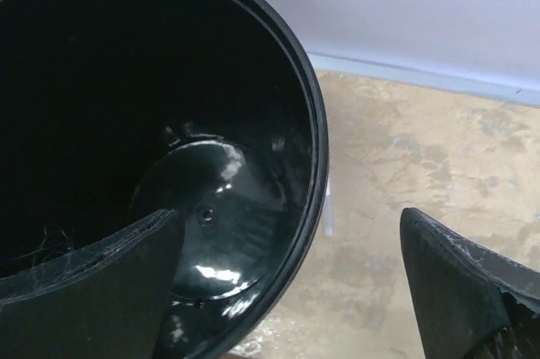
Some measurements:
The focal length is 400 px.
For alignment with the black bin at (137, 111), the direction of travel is left.
